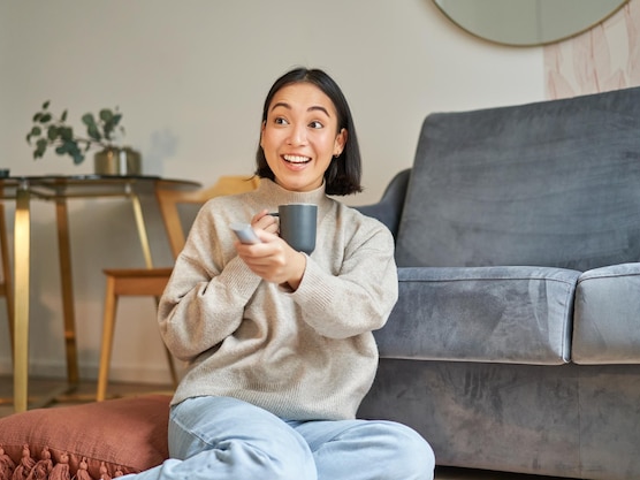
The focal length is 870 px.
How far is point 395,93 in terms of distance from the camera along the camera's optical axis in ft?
9.71

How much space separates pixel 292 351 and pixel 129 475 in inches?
13.8

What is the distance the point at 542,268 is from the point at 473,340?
0.20m

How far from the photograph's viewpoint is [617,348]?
1.53m

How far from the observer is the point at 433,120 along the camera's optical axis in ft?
8.13

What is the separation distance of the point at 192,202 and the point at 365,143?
0.68m

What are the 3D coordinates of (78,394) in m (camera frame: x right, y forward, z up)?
(-0.88, 3.21, -0.57)

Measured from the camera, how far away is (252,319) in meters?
1.52

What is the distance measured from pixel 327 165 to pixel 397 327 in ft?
1.20

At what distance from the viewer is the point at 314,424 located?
1.44 metres

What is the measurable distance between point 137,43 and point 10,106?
0.73 meters

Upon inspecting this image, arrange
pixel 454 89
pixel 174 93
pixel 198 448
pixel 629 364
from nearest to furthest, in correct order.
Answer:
pixel 198 448 < pixel 629 364 < pixel 454 89 < pixel 174 93

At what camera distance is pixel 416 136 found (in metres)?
2.93

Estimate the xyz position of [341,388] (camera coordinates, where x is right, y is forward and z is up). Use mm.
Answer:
(36, 1477, -252)

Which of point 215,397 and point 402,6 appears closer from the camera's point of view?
point 215,397

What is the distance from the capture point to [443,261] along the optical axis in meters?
2.19

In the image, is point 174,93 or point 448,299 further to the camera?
point 174,93

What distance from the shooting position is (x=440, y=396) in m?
1.79

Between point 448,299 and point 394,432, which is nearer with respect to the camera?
point 394,432

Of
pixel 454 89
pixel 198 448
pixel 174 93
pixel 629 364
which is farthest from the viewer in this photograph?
pixel 174 93

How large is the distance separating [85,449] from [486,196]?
1.21 meters

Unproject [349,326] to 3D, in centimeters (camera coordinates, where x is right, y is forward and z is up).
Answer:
(5, 142, -14)

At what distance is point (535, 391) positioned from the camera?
1.69 metres
